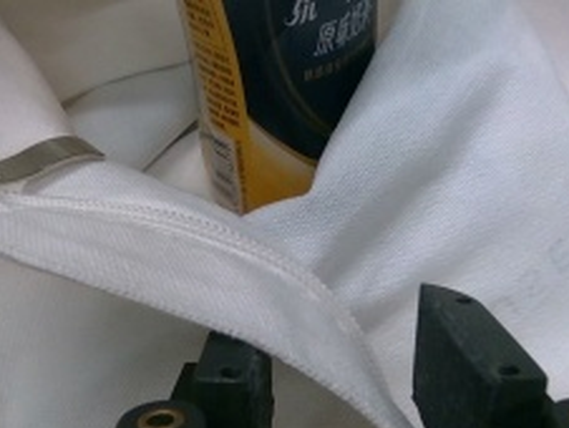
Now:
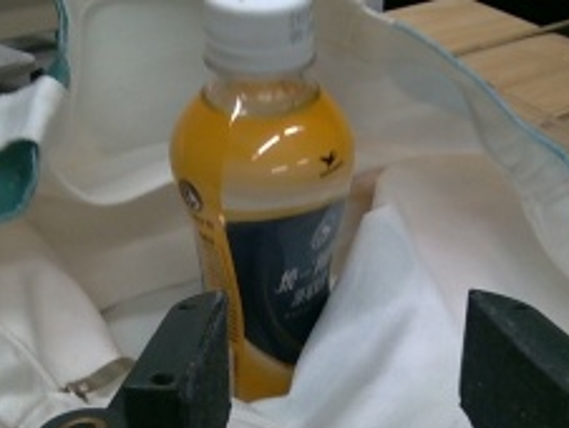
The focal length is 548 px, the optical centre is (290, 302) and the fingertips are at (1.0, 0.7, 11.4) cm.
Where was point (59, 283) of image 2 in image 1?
out of view
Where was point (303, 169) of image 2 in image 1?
out of view
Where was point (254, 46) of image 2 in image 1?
out of view
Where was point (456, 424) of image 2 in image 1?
[560, 244]
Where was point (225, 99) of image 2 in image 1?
out of view
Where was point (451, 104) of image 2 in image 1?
out of view
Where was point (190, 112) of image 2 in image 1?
out of view
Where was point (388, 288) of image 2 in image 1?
[468, 35]
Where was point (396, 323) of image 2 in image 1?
[478, 89]
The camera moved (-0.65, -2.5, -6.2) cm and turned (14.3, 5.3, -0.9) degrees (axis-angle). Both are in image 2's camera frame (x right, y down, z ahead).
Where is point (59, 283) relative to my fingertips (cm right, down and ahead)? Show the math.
Same point in image 1: out of view, so can't triangulate
Depth ≈ 20.9 cm
Right of the camera = (x − centre x) × depth ÷ focal length = (59 − 290) × 20.9 ÷ 548 = -8.8 cm
Down from the camera = (y − centre y) × depth ÷ focal length = (283 − 302) × 20.9 ÷ 548 = -0.7 cm
Offset = (right, down, depth) − fingertips = (-8.8, -0.7, 20.9) − (1.0, 0.7, 11.4) = (-9.8, -1.4, 9.5) cm
If I closed now, would that point be between the fingertips? no
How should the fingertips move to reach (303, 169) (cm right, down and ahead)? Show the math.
Same point in image 1: out of view, so can't triangulate
Depth ≈ 16.1 cm
Right of the camera = (x − centre x) × depth ÷ focal length = (303 − 290) × 16.1 ÷ 548 = 0.4 cm
Down from the camera = (y − centre y) × depth ÷ focal length = (169 − 302) × 16.1 ÷ 548 = -3.9 cm
Offset = (right, down, depth) − fingertips = (0.4, -3.9, 16.1) − (1.0, 0.7, 11.4) = (-0.6, -4.6, 4.7) cm
If I closed now, would that point be between the fingertips? no
